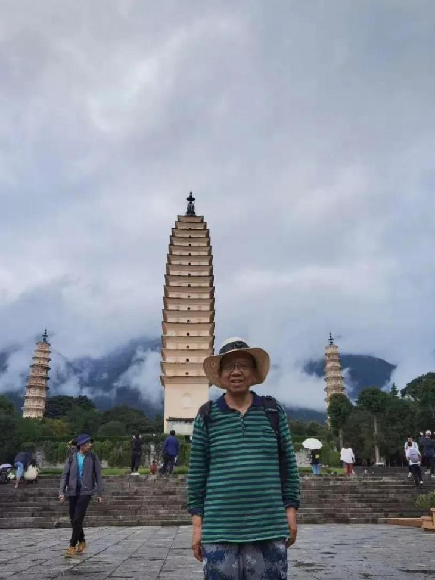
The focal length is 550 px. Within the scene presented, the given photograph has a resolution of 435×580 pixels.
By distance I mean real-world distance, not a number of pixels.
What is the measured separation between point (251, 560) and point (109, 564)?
186 inches

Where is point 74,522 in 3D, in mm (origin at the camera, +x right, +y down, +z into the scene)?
(-1802, 2950, 7141)

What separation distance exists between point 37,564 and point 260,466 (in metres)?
5.17

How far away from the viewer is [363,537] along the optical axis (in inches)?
385

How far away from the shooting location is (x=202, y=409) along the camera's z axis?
105 inches

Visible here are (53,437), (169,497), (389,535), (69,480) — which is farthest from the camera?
(53,437)

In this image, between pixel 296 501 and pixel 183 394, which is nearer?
pixel 296 501

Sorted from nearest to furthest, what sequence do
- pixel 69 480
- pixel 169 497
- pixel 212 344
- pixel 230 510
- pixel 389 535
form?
pixel 230 510, pixel 69 480, pixel 389 535, pixel 169 497, pixel 212 344

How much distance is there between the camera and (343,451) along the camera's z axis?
20.8m

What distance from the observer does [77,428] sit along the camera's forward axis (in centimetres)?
5996

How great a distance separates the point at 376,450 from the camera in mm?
49794

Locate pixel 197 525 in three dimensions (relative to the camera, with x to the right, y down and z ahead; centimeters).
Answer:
(-9, 107, 252)

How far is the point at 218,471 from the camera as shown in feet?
8.17

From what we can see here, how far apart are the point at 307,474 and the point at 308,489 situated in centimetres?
335

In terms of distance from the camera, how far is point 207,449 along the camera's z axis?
2591 millimetres

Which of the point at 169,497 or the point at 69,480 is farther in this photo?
the point at 169,497

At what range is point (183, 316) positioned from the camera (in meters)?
51.6

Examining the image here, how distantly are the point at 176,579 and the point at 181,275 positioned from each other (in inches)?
1896

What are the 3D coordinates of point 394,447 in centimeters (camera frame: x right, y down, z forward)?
(1594, 1426, 4928)

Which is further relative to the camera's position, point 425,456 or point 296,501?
point 425,456

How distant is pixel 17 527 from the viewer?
43.6 ft

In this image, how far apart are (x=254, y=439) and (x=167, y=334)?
48.5 meters

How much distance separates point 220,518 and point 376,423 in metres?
52.8
